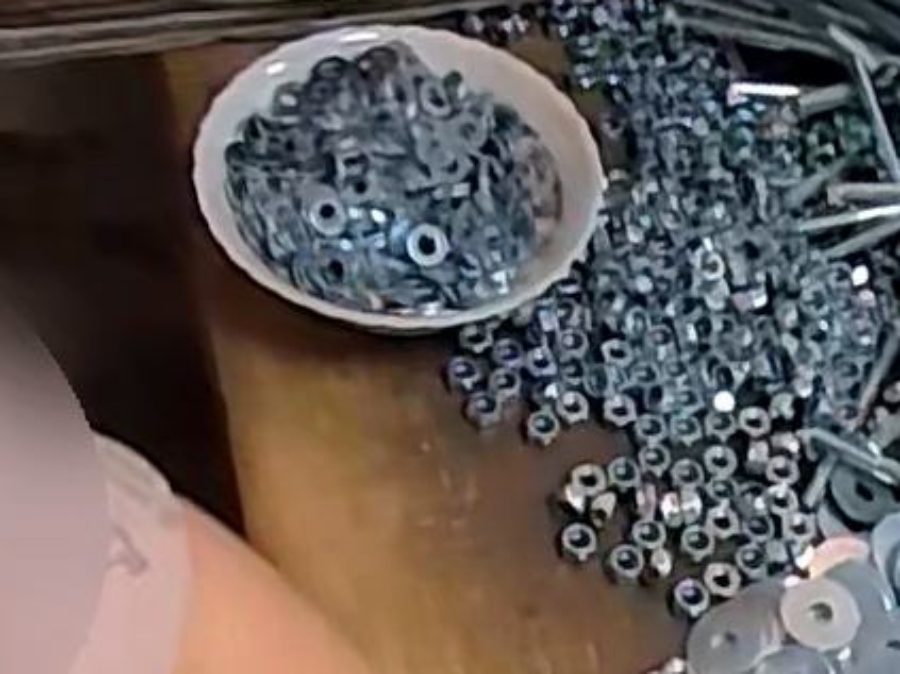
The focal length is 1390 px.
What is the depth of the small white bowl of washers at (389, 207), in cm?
53.3
